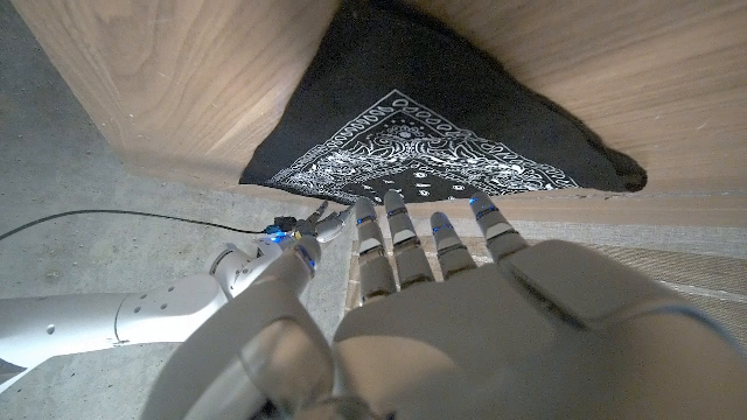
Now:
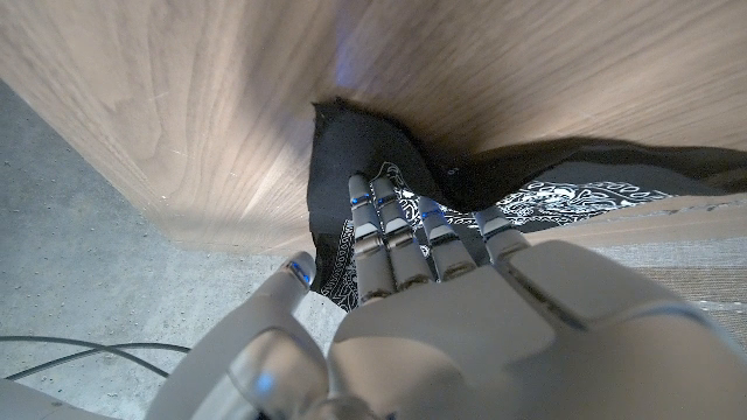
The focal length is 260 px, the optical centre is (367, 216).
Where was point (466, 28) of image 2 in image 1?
out of view
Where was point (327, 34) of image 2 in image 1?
out of view
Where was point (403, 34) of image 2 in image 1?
out of view
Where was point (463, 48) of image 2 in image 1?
out of view
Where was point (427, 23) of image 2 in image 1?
out of view
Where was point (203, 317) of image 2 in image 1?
[160, 246]
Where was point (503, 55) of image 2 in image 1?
out of view
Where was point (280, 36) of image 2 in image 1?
out of view
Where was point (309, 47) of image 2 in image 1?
out of view
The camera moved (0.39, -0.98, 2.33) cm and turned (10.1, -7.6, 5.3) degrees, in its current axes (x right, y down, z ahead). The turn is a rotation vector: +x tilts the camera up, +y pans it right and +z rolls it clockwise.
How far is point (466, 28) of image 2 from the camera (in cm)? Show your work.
Same point in image 1: out of view, so can't triangulate
Estimated depth ≈ 6.4 cm
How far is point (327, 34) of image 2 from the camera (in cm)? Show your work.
Same point in image 1: out of view, so can't triangulate
Estimated depth ≈ 6.7 cm
